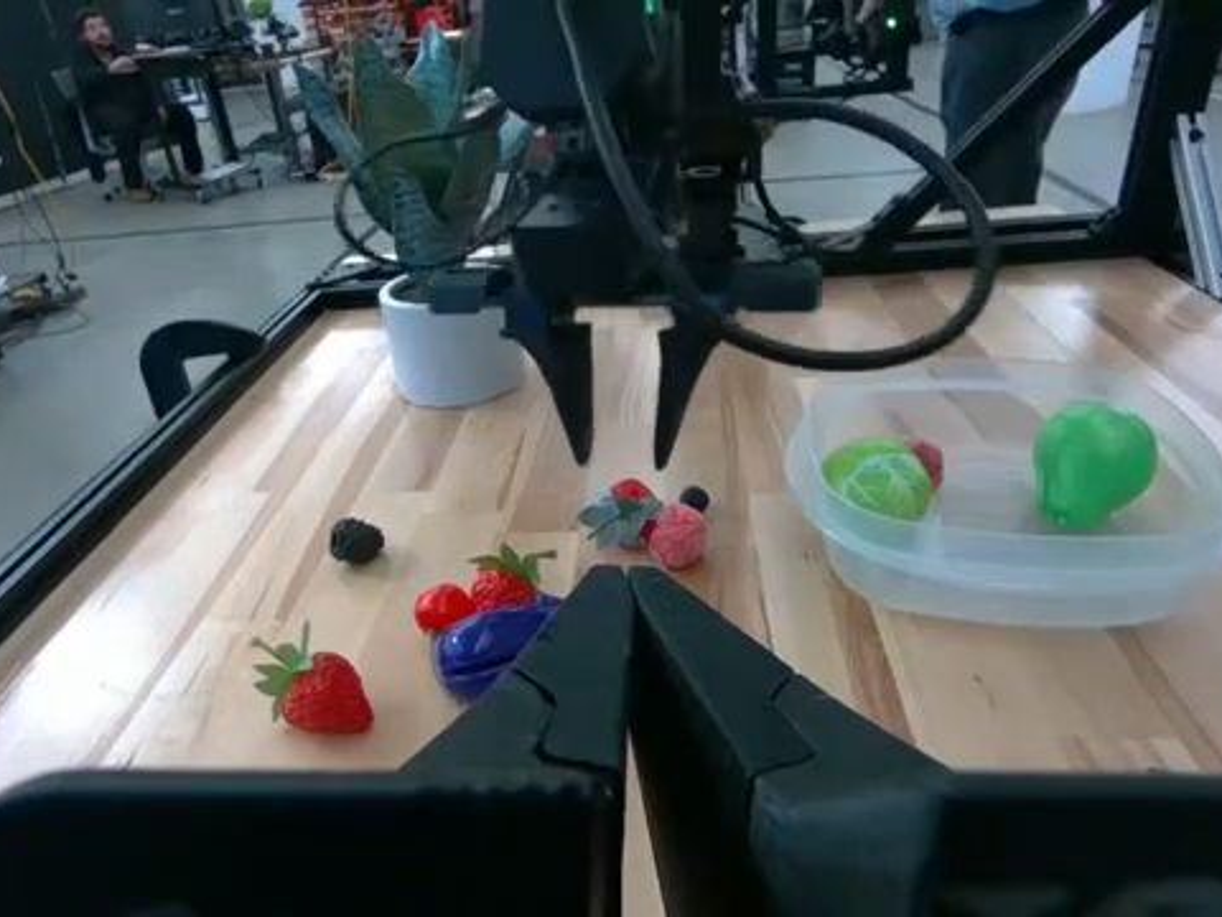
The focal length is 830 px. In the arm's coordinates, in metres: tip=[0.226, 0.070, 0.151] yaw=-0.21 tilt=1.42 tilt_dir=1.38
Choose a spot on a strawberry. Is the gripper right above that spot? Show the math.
Strawberry: at (311, 683)
Going straight down, the gripper lands: below the picture
Offset right in the picture ≈ -0.125 m
Offset up in the picture ≈ 0.150 m
Picture right, in the arm's axes = (cos(yaw), sin(yaw)) = (cos(-0.21), sin(-0.21)) = (0.978, -0.208)
Picture up, in the arm's axes = (-sin(yaw), cos(yaw)) = (0.208, 0.978)
Move = offset right × picture right + offset up × picture up = -0.125 × (0.978, -0.208) + 0.150 × (0.208, 0.978) = (-0.091, 0.173) m
Goal = tip + move = (0.226, 0.070) + (-0.091, 0.173) = (0.135, 0.243) m
Distance to move = √((-0.091)² + 0.173²) = 0.195 m
Lined up (within 0.02 m)? 0.195 ≥ 0.02, so no
